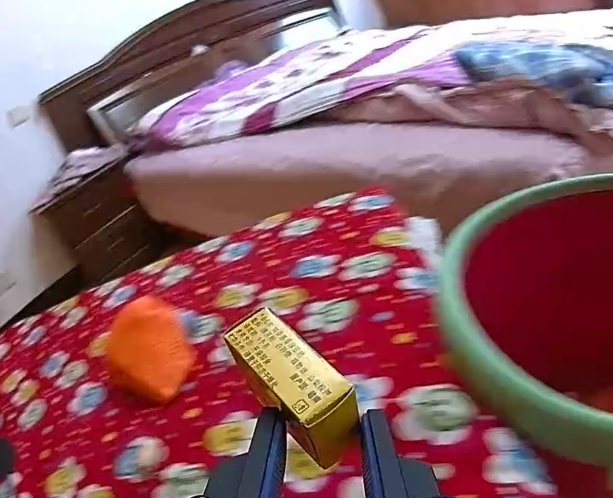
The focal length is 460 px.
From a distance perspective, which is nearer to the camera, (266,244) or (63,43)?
(266,244)

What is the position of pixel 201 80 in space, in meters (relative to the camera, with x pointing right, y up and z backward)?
(-0.579, 0.940, -2.374)

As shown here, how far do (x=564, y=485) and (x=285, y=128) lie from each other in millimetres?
1286

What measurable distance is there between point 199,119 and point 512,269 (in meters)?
1.716

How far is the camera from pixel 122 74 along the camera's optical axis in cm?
215.5

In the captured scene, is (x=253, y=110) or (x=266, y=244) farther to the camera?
(x=253, y=110)

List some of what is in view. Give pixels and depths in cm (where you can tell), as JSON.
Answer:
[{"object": "small gold box", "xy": [297, 379], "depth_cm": 11.2}, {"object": "orange foam net", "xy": [149, 349]}]

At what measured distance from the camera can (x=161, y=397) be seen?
0.298m

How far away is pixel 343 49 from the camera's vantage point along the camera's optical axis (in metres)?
2.255

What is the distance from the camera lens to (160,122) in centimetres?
189.0

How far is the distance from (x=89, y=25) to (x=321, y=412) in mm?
2566

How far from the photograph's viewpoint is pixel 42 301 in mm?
2062

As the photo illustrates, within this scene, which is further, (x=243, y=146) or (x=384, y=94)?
(x=243, y=146)

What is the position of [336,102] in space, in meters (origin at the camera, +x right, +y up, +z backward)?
(0.075, 0.388, -1.160)

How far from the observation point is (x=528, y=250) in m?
0.330

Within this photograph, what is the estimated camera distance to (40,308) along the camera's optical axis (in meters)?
2.054

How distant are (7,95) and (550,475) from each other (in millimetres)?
2456

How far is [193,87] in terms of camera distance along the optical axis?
7.676 ft
